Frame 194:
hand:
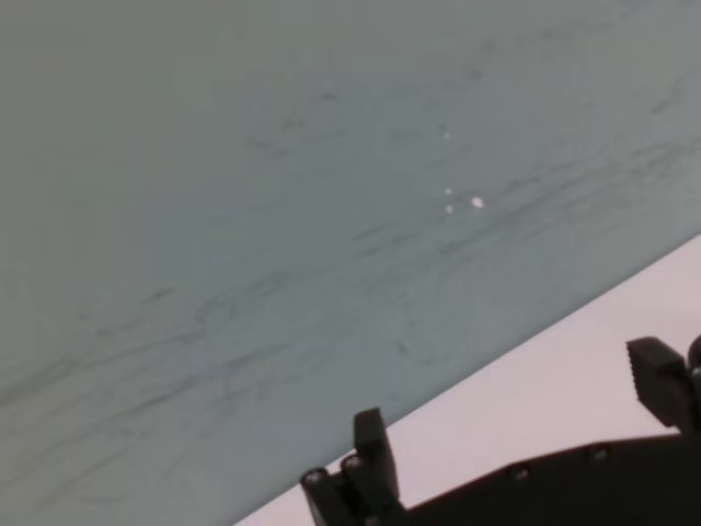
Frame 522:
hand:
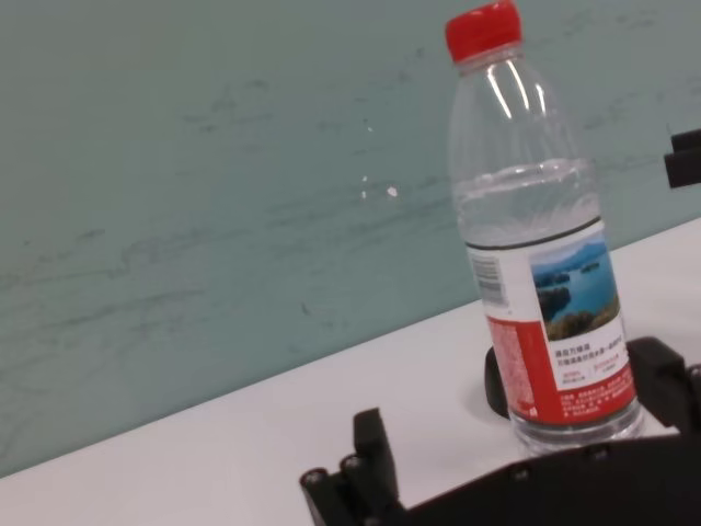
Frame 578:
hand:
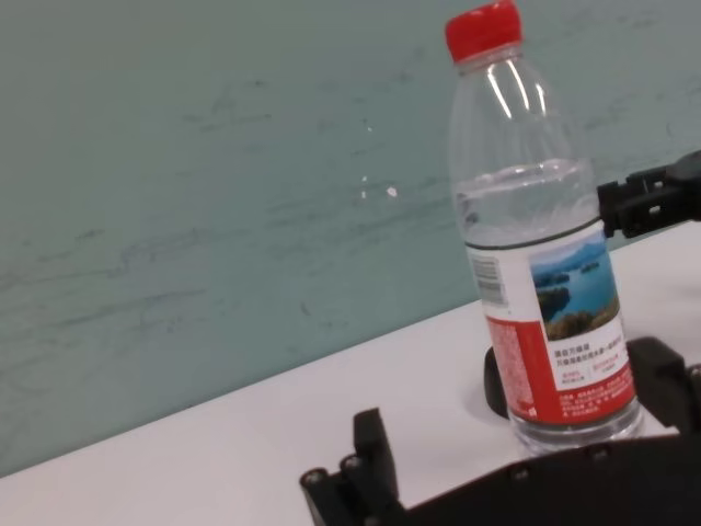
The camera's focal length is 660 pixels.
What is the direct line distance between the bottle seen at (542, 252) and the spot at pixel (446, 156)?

Looks like 0.325 m.

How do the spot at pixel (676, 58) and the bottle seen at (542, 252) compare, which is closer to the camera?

The bottle seen at (542, 252) is closer.

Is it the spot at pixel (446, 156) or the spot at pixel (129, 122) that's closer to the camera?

Going with the spot at pixel (129, 122).

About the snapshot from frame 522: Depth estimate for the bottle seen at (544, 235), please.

Approximately 0.282 m.

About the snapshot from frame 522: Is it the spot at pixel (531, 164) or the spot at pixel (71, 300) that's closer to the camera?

It looks like the spot at pixel (531, 164) is nearer.

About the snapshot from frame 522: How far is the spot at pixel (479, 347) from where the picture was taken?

The camera is 0.516 m from the spot at pixel (479, 347).

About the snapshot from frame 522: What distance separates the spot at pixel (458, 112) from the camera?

That's 0.302 m.

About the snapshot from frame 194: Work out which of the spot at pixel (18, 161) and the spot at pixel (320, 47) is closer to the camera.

The spot at pixel (18, 161), it seems.

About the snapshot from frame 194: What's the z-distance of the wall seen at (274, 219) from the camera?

Close to 0.452 m.

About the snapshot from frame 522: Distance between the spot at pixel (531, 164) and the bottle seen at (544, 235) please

I'd say 0.031 m.

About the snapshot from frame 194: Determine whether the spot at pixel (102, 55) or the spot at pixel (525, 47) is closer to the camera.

The spot at pixel (102, 55), I think.

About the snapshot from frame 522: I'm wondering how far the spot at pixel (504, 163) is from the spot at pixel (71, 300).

Just about 0.375 m.

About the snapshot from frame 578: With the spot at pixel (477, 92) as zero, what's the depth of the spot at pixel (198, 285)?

The spot at pixel (198, 285) is 0.253 m farther back.

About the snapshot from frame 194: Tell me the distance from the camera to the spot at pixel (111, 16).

Approximately 0.402 m.

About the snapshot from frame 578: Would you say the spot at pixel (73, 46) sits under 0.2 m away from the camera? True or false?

False.

